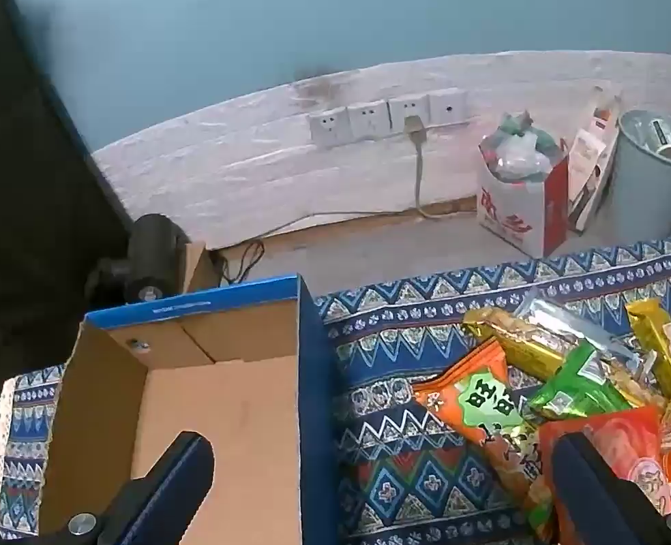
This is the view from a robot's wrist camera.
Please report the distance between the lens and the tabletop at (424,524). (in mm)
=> ~262 mm
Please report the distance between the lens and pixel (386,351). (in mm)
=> ~369 mm
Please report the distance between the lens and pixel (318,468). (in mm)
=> ~262 mm
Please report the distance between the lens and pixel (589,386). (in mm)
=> ~260 mm
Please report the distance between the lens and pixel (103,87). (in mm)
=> ~721 mm
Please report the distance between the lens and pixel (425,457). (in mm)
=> ~299 mm
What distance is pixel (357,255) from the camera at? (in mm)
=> ~1003 mm
